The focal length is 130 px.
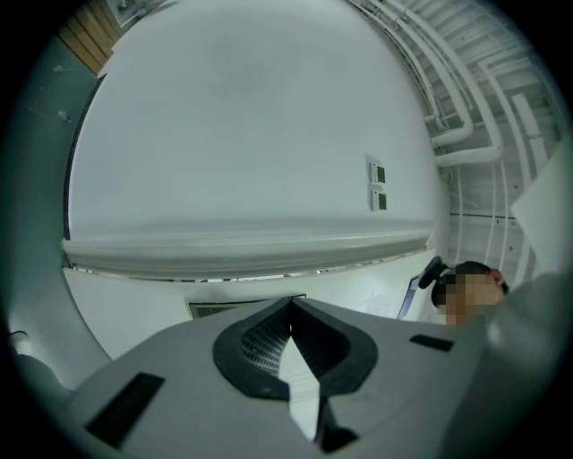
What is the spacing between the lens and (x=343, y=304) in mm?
472

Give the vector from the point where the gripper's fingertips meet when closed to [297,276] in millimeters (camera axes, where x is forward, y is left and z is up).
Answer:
(289, -10, -89)

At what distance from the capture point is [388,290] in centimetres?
55.5

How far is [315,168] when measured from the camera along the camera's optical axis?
405mm

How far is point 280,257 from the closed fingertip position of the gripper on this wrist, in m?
0.283

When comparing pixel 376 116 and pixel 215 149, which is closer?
pixel 215 149

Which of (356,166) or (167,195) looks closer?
(167,195)

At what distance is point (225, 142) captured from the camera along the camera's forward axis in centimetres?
32.2

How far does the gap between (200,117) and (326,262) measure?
2.002ft

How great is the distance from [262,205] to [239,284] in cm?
23.1

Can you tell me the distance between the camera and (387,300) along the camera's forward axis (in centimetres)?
56.8

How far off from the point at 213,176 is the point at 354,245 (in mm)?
508

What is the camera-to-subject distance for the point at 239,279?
1.138ft

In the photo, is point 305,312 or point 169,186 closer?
point 305,312

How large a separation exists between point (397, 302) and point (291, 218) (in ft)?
2.635

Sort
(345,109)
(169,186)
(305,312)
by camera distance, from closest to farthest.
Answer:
(305,312) < (169,186) < (345,109)

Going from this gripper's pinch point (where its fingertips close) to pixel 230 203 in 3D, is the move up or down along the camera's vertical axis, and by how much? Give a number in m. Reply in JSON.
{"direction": "up", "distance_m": 0.127}

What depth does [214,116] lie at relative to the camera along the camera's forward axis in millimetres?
301

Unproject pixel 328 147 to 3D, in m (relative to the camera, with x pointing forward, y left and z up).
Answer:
(0.412, -0.125, 0.284)

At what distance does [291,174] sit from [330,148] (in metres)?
0.181

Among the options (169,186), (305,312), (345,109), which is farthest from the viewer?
(345,109)

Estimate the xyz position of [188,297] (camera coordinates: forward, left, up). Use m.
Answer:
(0.309, 0.299, -0.195)

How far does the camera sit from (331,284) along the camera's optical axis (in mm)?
442

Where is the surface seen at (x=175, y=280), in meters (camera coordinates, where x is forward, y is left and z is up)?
(0.293, 0.326, -0.140)

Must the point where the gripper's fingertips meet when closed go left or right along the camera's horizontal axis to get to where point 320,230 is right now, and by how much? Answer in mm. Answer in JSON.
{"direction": "right", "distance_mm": 85}

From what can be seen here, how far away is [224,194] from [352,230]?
433 mm

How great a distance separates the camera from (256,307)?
0.085m
